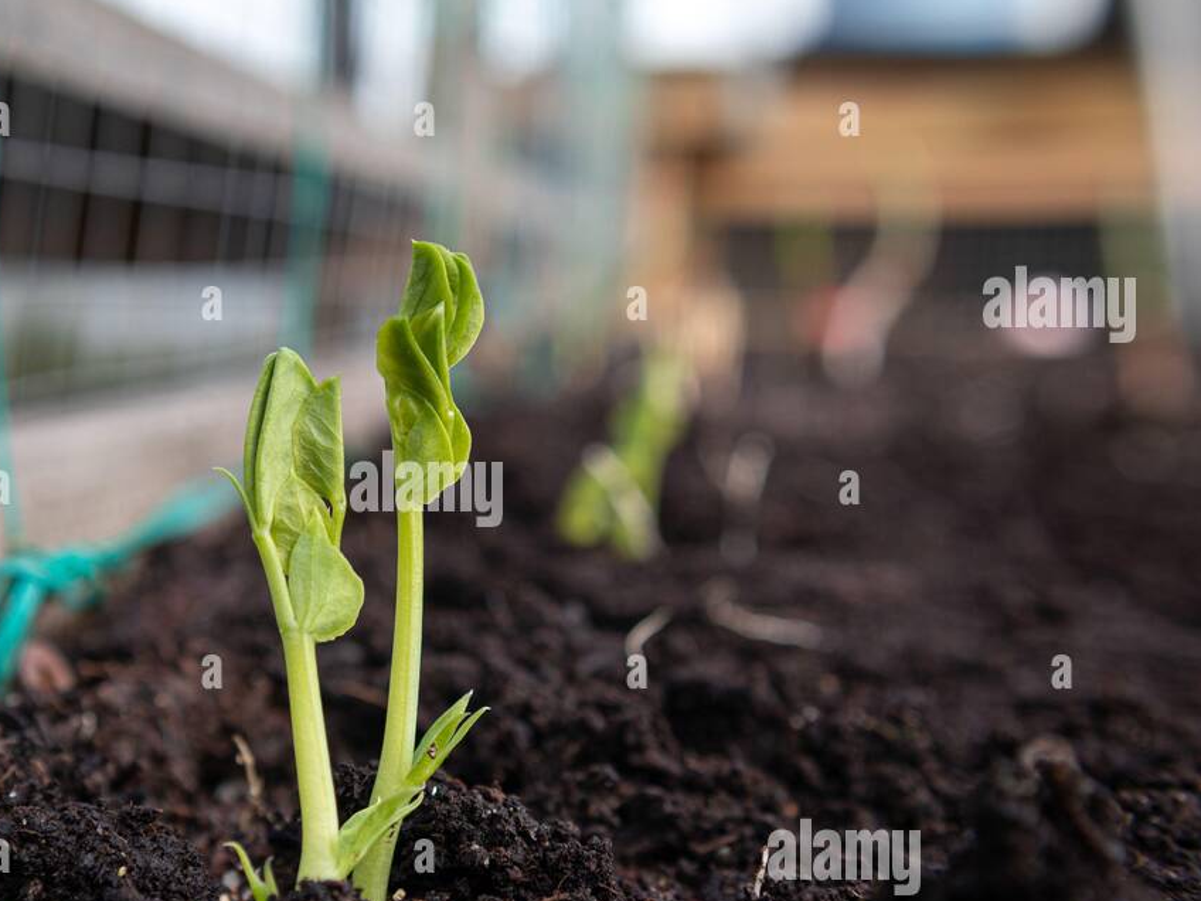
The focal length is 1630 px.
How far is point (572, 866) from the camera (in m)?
0.17
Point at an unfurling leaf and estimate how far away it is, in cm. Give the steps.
Location: (299, 492)
Edges: (281, 349), (322, 636)
Apparent span = √((322 − 281)² + (636 − 349)²) = 290 px
Real span ≈ 2.9 cm
Distance = focal length × real span / apparent span = 1630 × 2.9 / 290 = 16.3 cm
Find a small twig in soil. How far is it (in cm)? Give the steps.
Location: (764, 626)
Edges: (708, 612), (820, 639)
Apparent span = √((820 − 708)² + (639 − 612)²) = 115 px
Real span ≈ 1.9 cm
Distance = focal length × real span / apparent span = 1630 × 1.9 / 115 = 26.9 cm
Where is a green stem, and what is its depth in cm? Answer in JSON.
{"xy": [397, 700], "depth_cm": 16.6}
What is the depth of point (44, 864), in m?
0.17
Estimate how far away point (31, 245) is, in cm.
35.4
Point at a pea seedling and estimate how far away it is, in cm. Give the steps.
Location: (329, 578)
Edges: (329, 877), (418, 241)
Apparent span = √((418 − 329)² + (877 − 241)²) = 642 px
Real span ≈ 6.4 cm
Distance = focal length × real span / apparent span = 1630 × 6.4 / 642 = 16.2 cm
